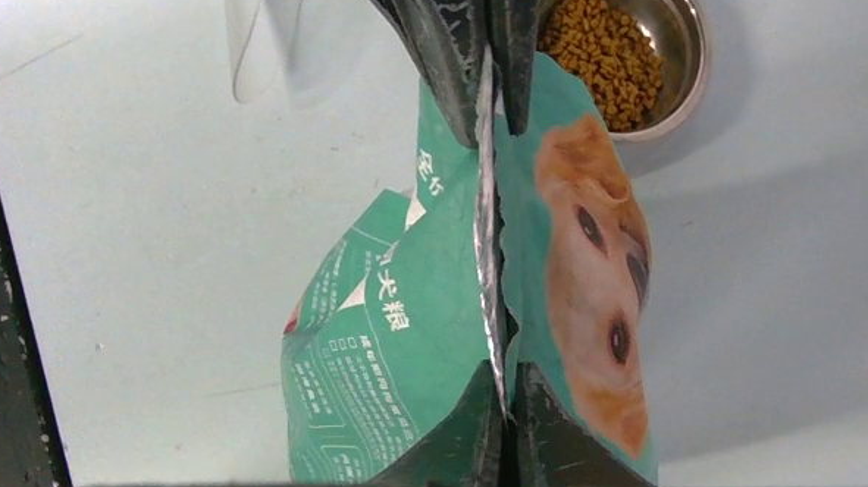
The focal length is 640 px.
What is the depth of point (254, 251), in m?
0.44
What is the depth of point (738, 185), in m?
0.49
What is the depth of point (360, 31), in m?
0.45
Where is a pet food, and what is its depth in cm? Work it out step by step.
Location: (595, 43)
Opposite edges: (560, 3), (651, 108)
Size in the image = √((651 − 560)² + (108 − 3)²) = 139 px
Actual size ≈ 9.9 cm
Depth = focal length × actual size ÷ size in the image = 640 × 9.9 ÷ 139 = 45.6 cm
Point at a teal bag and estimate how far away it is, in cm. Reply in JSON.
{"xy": [384, 341], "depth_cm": 18.0}
